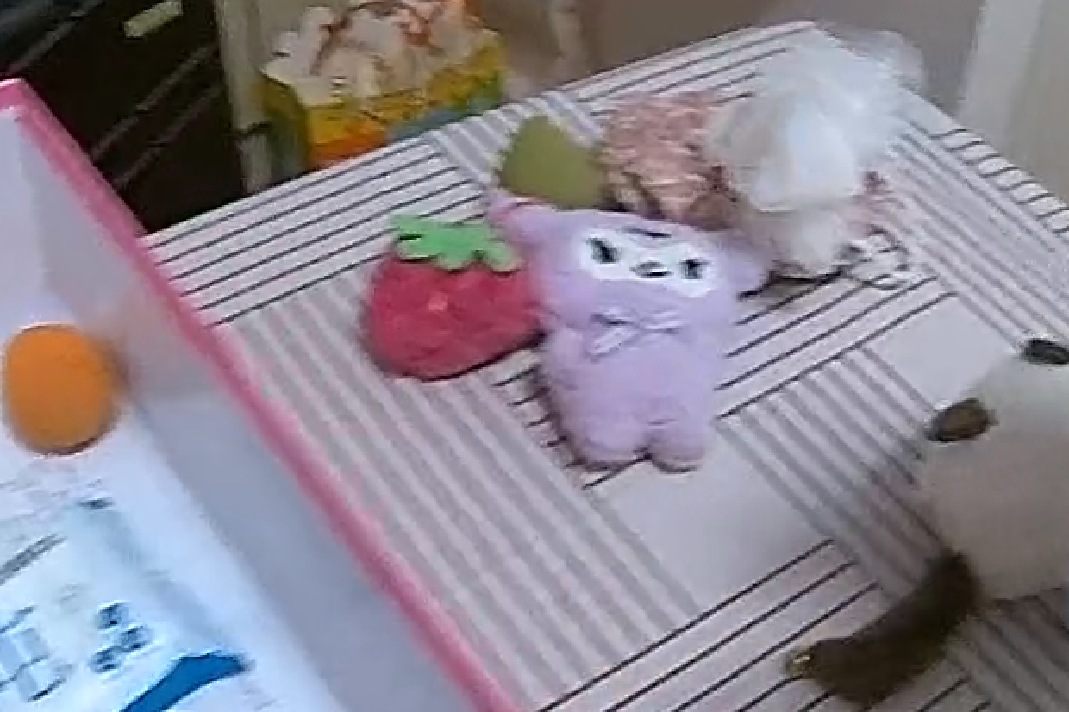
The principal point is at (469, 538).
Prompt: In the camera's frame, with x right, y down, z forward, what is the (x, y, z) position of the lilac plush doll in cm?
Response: (5.5, -3.1, 41.3)

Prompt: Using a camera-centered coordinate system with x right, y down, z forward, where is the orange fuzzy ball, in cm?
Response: (-13.4, -1.6, 40.9)

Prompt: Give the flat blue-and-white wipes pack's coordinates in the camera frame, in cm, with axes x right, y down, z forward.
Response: (-12.8, 6.8, 34.5)

